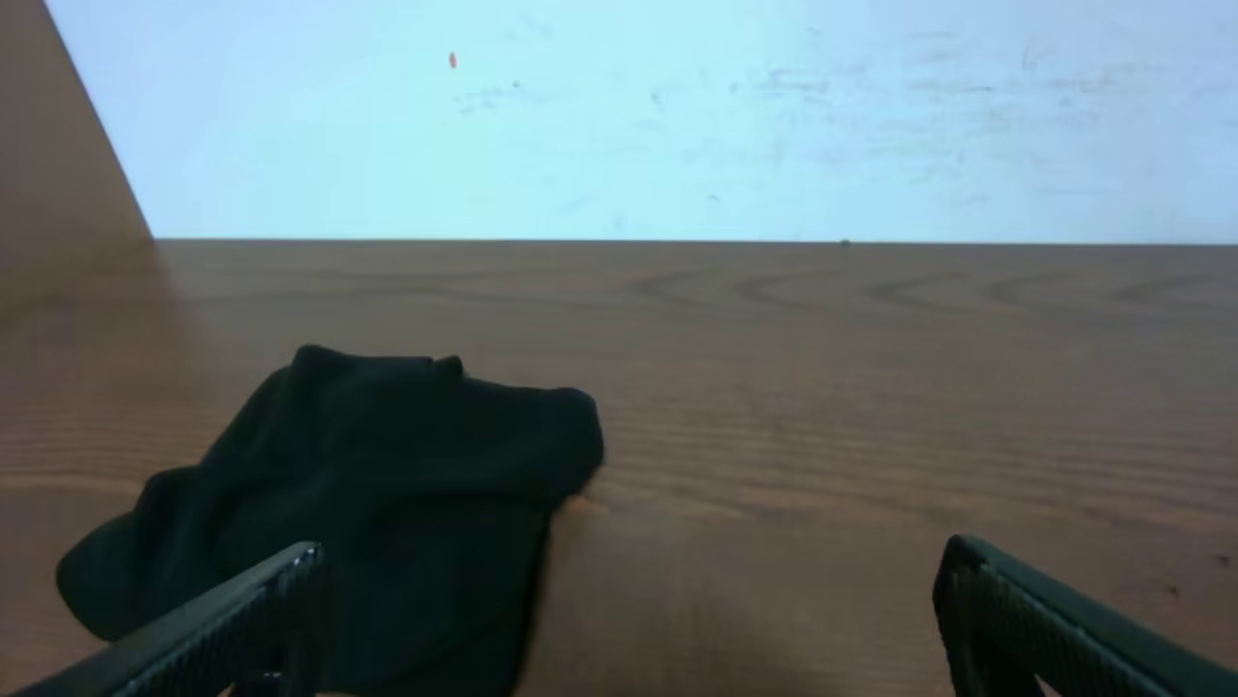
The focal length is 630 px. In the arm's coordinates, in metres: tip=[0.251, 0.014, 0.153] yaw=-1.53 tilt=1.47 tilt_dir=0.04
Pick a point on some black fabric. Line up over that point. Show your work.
Black fabric: at (389, 457)
Going straight down, the gripper lands: below the picture
Error right in the picture ≈ -0.108 m
Error up in the picture ≈ 0.157 m
Picture right, in the arm's axes = (cos(yaw), sin(yaw)) = (cos(-1.53), sin(-1.53)) = (0.041, -0.999)
Picture up, in the arm's axes = (-sin(yaw), cos(yaw)) = (0.999, 0.041)
Move = error right × picture right + error up × picture up = -0.108 × (0.041, -0.999) + 0.157 × (0.999, 0.041) = (0.152, 0.114) m
New position = tip + move = (0.251, 0.014) + (0.152, 0.114) = (0.403, 0.128) m
Distance to move = √(0.152² + 0.114²) = 0.190 m
Lined up to begin with (within 0.02 m)? 0.190 ≥ 0.02, so no
